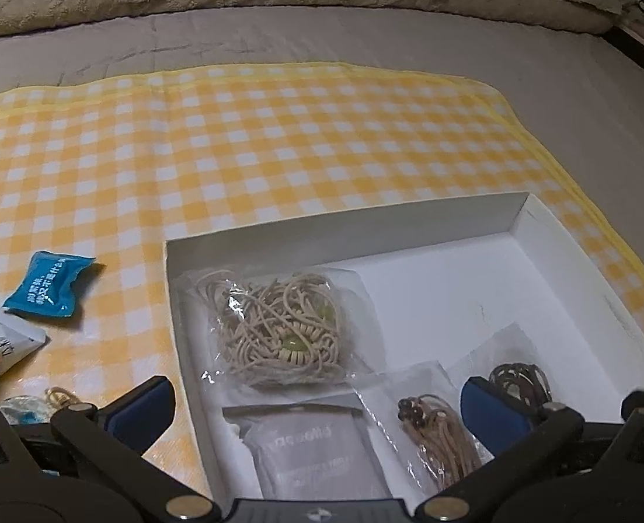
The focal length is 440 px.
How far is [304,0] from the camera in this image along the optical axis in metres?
0.747

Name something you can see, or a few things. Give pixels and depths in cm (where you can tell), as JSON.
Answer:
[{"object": "white shallow box", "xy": [348, 227], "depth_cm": 31.2}, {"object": "grey packet", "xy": [313, 449], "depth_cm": 21.3}, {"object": "yellow checked cloth", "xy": [261, 133], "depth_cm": 43.3}, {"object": "blue packet", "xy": [51, 285], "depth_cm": 26.2}, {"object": "small clear bag", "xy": [39, 405]}]

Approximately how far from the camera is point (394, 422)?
242mm

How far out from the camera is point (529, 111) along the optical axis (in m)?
0.606

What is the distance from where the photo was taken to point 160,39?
1.872 ft

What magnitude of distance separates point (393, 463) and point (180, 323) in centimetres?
14.8

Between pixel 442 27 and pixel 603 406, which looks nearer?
pixel 603 406

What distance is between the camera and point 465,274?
1.136ft

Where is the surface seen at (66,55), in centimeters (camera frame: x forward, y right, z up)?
(51.4, -37.7, 31.1)

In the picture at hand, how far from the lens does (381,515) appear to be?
6.0 cm

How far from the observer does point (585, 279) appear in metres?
0.317

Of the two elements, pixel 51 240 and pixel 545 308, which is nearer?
pixel 51 240

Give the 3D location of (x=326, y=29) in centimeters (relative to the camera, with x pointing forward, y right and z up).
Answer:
(67.2, 0.8, 39.8)

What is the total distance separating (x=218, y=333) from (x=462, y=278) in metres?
0.202

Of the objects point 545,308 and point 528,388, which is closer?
point 528,388

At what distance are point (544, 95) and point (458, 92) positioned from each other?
225 millimetres

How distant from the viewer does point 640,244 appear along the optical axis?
1.432 feet

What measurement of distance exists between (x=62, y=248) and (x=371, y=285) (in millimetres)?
246
